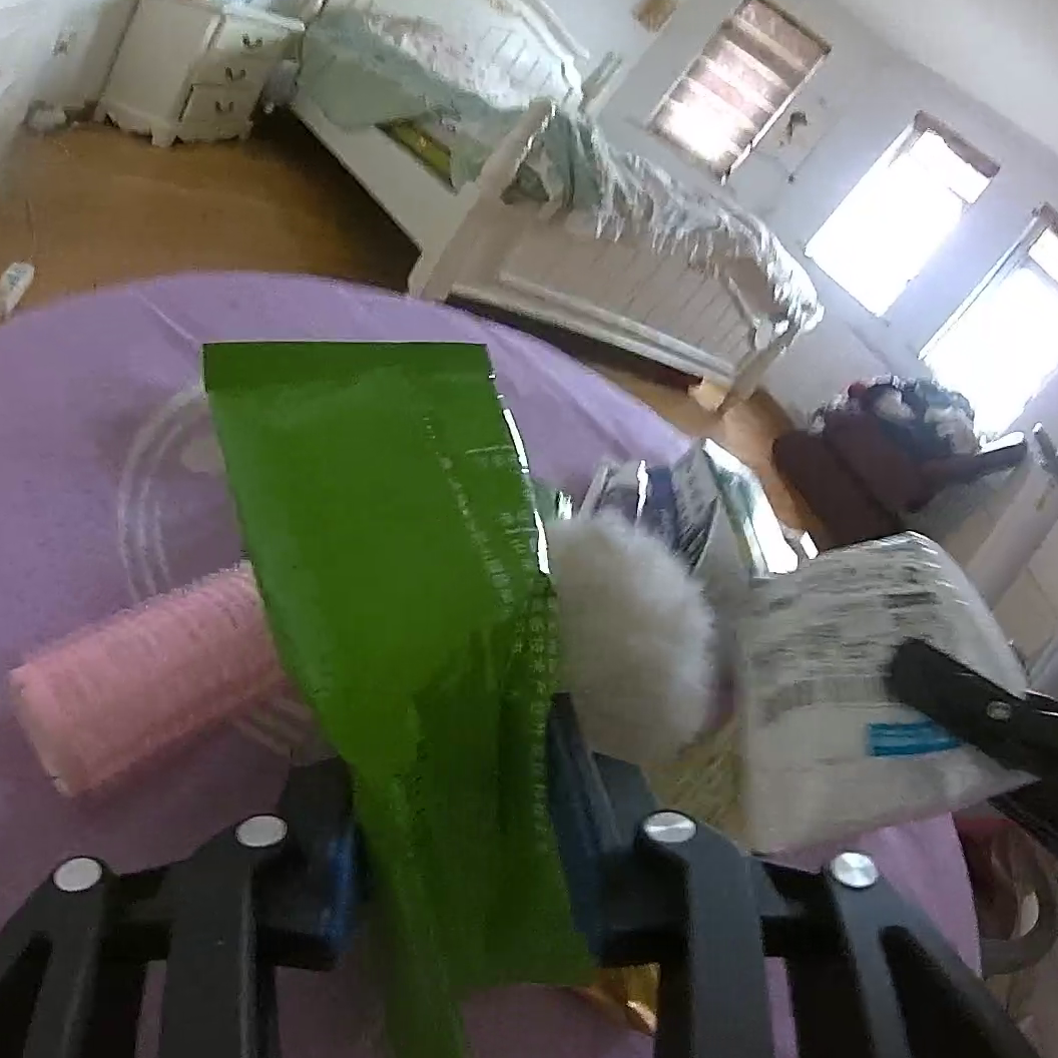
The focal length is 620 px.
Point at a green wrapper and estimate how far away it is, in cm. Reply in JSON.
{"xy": [379, 536], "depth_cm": 9.9}
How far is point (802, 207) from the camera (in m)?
3.05
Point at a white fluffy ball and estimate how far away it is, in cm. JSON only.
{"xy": [629, 635], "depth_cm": 12.4}
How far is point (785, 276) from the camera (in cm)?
203.3
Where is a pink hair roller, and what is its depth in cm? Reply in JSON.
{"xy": [138, 687], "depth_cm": 10.1}
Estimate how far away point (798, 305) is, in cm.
221.0
